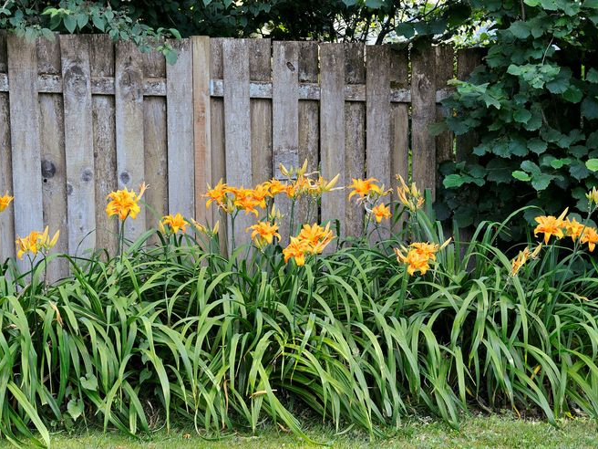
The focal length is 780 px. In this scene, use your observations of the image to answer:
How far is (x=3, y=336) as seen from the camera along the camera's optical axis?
10.4 feet

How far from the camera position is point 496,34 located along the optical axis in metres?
4.56

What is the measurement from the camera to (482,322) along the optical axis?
344 centimetres

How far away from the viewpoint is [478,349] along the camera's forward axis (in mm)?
3682

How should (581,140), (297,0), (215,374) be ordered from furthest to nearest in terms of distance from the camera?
(297,0) > (581,140) > (215,374)

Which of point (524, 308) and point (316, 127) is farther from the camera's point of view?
point (316, 127)

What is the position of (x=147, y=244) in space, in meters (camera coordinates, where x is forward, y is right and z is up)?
(4.70, -0.91, -0.12)

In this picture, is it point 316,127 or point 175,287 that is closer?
point 175,287

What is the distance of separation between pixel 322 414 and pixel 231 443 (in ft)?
1.50

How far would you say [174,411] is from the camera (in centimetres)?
334

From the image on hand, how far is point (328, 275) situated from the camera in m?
3.70

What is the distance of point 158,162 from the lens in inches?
183

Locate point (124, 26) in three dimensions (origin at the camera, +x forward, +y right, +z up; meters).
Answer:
(4.38, -0.98, 1.11)

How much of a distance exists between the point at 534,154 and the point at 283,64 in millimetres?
1579

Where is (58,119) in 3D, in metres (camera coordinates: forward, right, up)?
(4.52, -1.39, 0.61)

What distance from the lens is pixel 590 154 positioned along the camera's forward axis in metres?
4.36

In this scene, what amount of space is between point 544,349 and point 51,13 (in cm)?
307

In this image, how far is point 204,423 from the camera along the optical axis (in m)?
3.17

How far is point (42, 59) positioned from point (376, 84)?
77.3 inches

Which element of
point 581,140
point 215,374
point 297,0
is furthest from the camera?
point 297,0

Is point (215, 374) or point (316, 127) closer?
point (215, 374)

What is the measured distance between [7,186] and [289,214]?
165cm

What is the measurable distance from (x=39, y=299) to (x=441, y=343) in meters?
1.90
